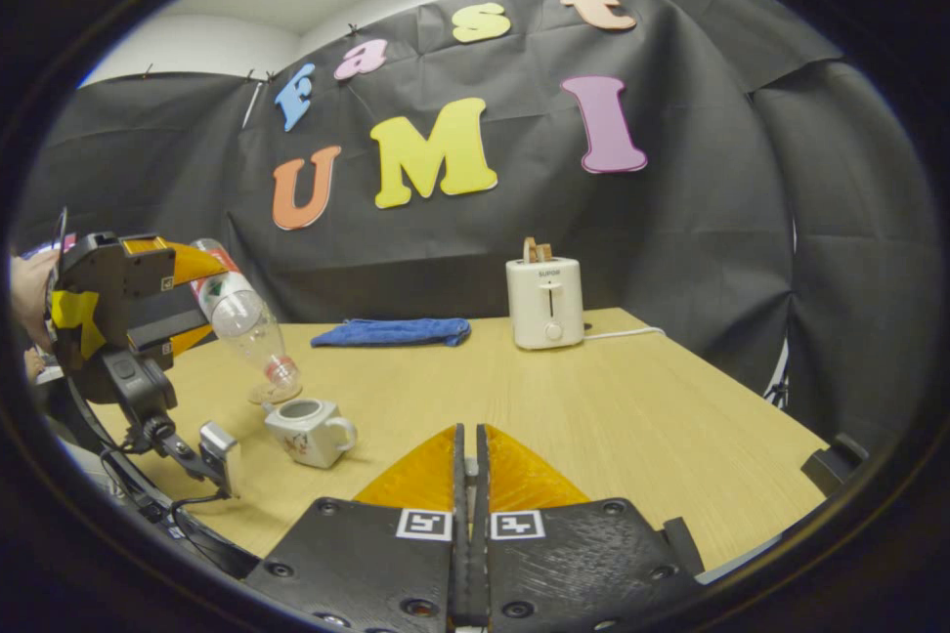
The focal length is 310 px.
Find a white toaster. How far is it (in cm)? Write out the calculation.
Position in the image: (543, 282)
Edges: (509, 305), (581, 299)
Size in pixels = √((581 - 509)² + (305 - 299)²) = 72 px
Actual size ≈ 12.3 cm
Distance from the camera = focal length × actual size / size in pixels = 310 × 12.3 / 72 = 53.0 cm
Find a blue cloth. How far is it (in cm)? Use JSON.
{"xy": [361, 333], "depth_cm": 65.1}
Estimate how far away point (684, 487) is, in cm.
13.9
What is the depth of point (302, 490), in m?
0.176
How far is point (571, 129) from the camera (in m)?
0.612
